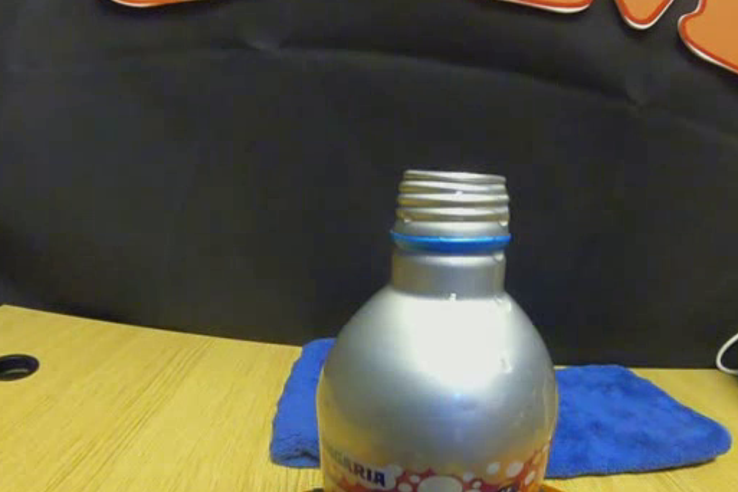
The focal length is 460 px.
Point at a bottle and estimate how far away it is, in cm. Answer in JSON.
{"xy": [439, 381], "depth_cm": 8.9}
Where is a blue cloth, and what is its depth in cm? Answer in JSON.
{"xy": [630, 429], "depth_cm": 28.5}
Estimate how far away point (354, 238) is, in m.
0.360
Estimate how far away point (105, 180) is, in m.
0.321
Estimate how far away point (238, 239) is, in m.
0.350
